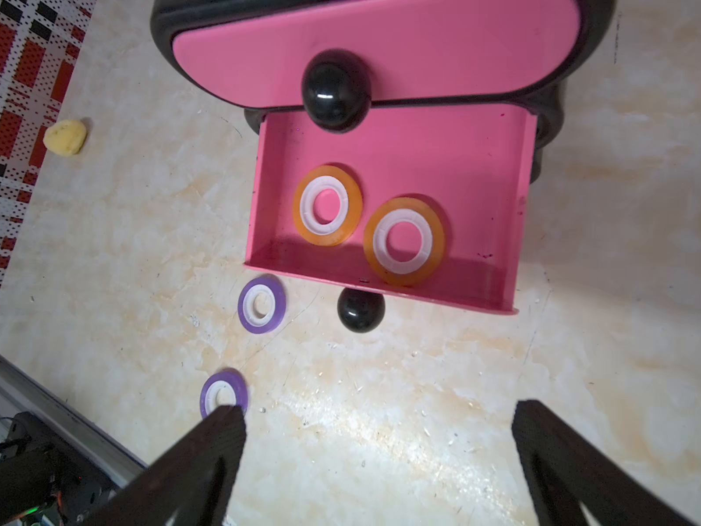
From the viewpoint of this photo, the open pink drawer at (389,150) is 20 centimetres away.
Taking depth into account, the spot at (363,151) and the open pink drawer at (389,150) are 2 centimetres apart.
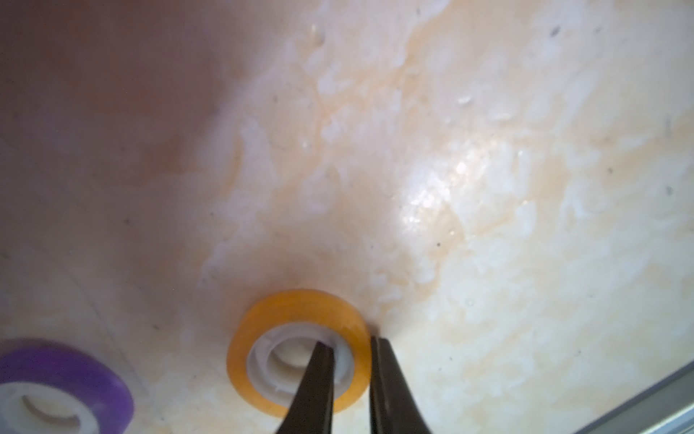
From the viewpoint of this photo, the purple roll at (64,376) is 9 centimetres away.
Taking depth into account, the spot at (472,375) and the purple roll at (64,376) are 16 centimetres apart.
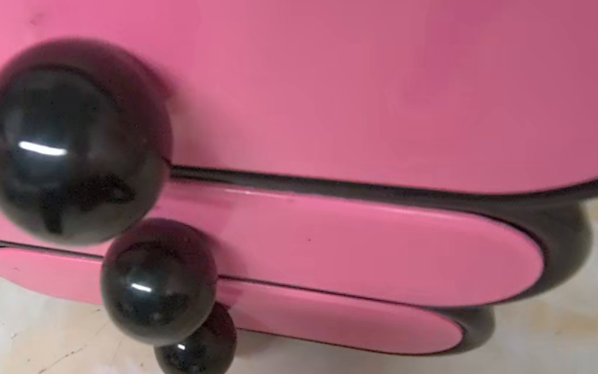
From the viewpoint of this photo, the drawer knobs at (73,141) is 7 centimetres away.
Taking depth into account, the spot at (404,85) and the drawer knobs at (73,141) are 5 centimetres apart.
